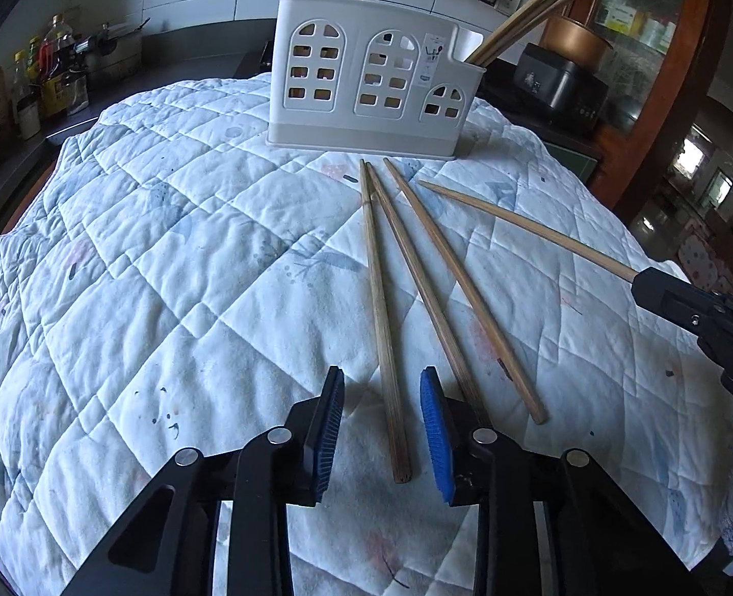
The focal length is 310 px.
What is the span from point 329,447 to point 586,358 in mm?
173

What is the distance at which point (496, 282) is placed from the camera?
192mm

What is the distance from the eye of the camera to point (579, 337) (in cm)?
17.6

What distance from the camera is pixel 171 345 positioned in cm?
12.8

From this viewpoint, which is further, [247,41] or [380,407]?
[247,41]

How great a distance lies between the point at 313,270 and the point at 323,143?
6.07 inches

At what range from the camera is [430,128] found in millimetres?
266

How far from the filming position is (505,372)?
0.149 meters

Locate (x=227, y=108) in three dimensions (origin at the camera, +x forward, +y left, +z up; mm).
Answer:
(313, 177, 235)

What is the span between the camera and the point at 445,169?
28.4 cm

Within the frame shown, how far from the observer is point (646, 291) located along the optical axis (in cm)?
10.6

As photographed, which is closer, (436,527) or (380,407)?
(436,527)

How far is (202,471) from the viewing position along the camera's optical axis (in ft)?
0.206

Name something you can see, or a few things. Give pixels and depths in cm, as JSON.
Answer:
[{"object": "loose chopstick", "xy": [380, 293], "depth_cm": 16.4}]

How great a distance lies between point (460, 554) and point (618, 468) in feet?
0.364

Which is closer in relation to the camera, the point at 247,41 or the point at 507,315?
the point at 507,315

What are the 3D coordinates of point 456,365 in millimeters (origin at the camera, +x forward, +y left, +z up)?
(144, -43, -32)

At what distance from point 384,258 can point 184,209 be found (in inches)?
5.65
